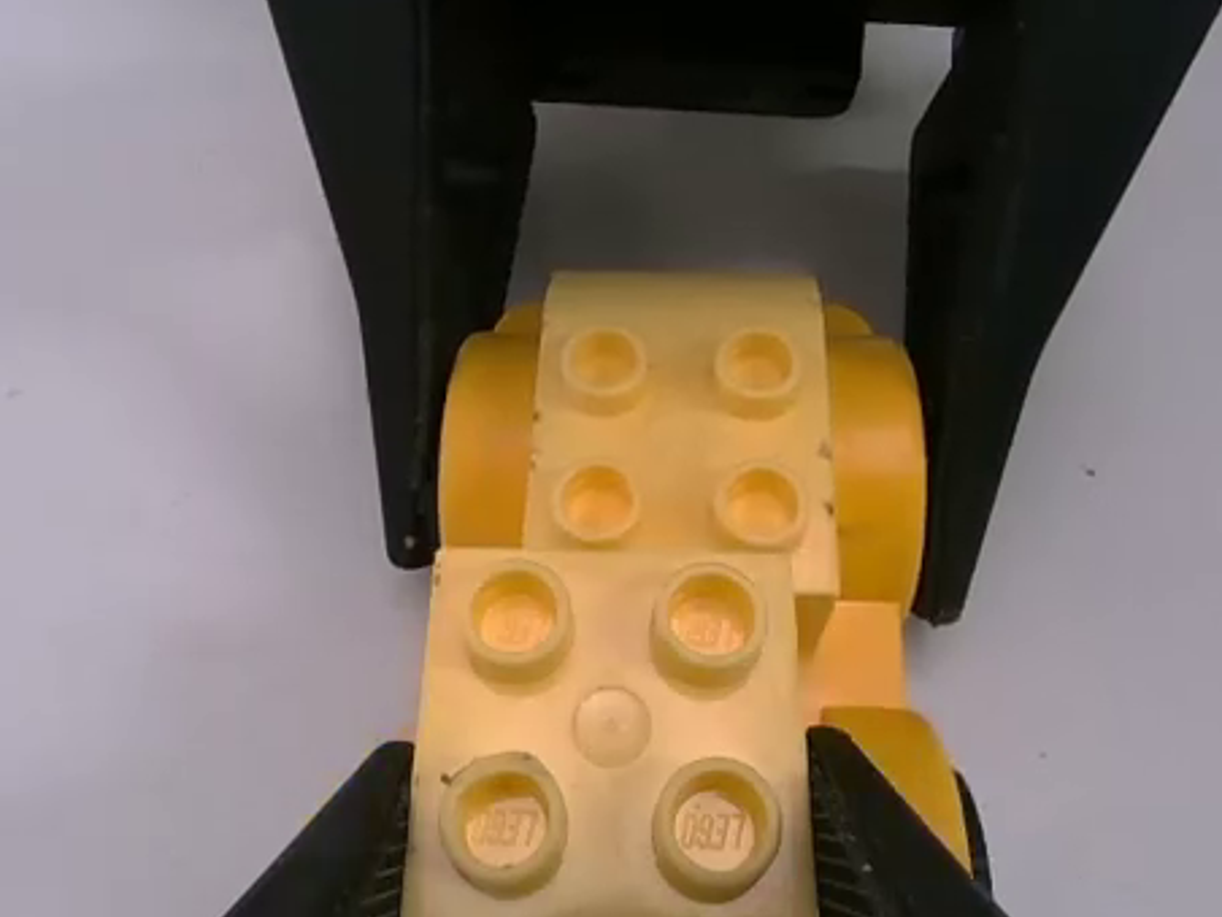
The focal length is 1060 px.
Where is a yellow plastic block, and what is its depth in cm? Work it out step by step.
Position in the image: (609, 891)
Opposite edges: (414, 800), (807, 800)
Apparent span = 807 - 414 = 393 px
Actual span ≈ 3.1 cm
Depth = focal length * actual span / apparent span = 1060 * 3.1 / 393 = 8.4 cm
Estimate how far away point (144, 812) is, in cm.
13.2
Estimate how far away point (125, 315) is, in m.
0.169
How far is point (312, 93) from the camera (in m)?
0.115
